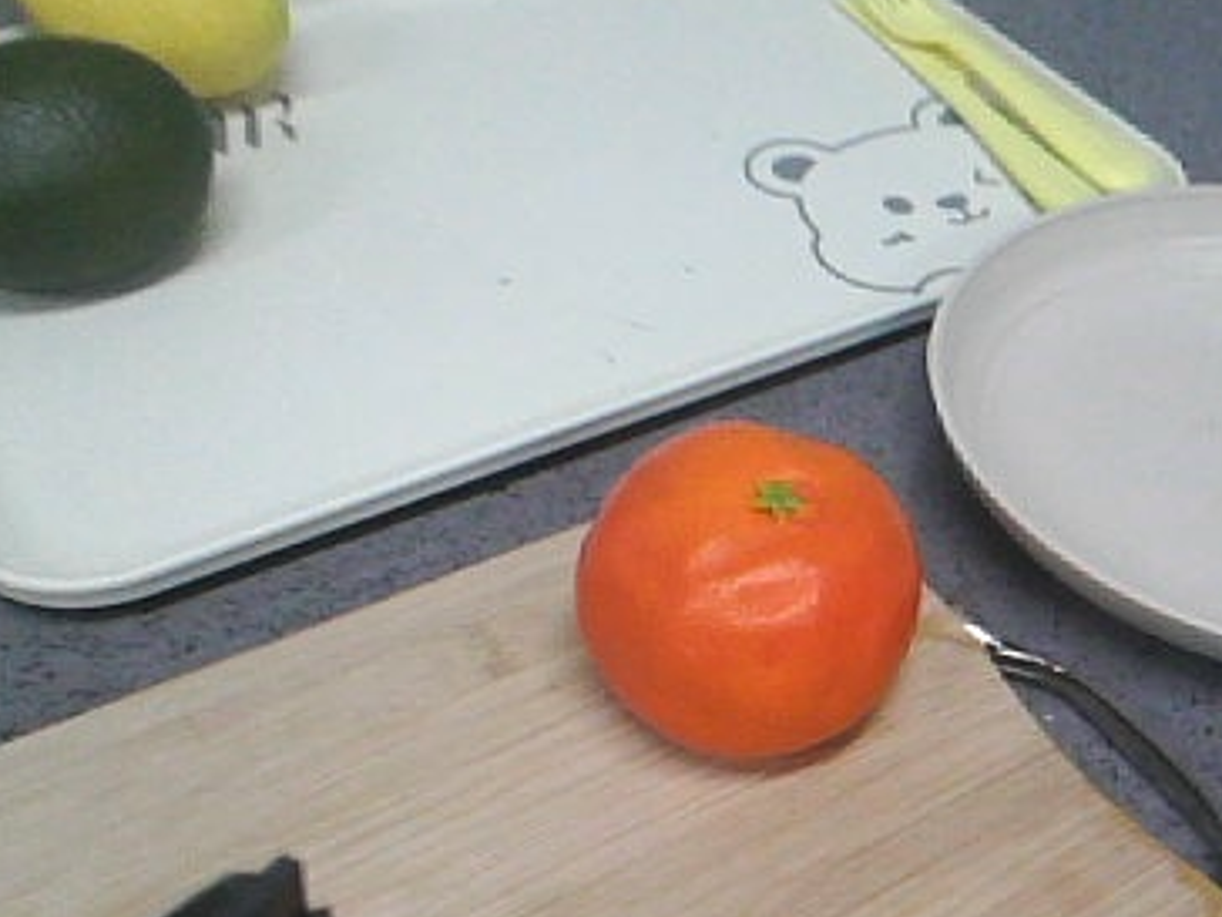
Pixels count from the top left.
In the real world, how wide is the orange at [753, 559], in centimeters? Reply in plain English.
The orange at [753, 559] is approximately 6.8 centimeters in width.
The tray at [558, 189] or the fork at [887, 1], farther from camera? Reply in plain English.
Of the pair the tray at [558, 189] and the fork at [887, 1], the one farther out is the fork.
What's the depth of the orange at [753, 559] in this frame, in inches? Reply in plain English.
The distance between the lens and the orange at [753, 559] is 12.7 inches.
